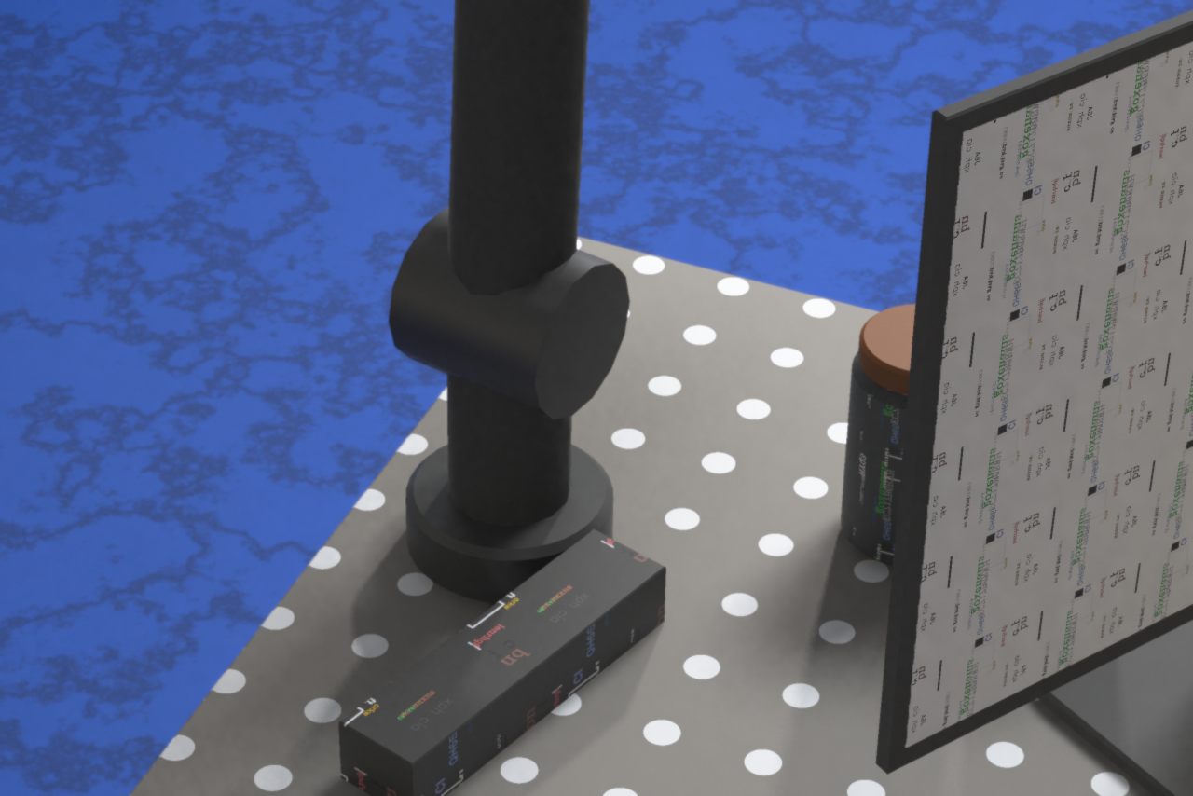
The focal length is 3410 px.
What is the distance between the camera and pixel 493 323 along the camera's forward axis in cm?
160.1

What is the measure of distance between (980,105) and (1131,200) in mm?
114

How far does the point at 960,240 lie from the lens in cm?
130.6

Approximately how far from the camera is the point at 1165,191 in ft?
4.491

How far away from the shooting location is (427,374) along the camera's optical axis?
2981 millimetres

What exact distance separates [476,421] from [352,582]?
115 mm

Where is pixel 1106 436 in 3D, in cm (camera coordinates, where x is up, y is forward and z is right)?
(-1.6, 143.2, 21.4)

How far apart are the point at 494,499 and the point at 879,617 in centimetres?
19.9

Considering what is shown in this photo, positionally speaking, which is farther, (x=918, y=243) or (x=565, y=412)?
(x=918, y=243)

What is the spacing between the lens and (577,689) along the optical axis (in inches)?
64.42

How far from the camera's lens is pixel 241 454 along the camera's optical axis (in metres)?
2.886

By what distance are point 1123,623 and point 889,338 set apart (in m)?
0.218

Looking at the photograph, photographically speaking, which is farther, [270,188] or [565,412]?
[270,188]

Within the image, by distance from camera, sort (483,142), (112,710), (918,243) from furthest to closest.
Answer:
1. (918,243)
2. (112,710)
3. (483,142)

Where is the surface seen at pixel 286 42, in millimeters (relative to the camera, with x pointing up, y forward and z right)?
(357, 3427, -311)

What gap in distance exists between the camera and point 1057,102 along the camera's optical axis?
1.299 metres

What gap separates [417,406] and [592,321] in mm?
1329

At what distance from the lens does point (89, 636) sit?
2.695 metres

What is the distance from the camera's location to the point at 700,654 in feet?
5.449

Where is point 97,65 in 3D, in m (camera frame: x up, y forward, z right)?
(0.330, 3.386, -0.495)

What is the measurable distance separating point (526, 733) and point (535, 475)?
0.433ft

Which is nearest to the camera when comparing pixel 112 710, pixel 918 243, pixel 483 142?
pixel 483 142
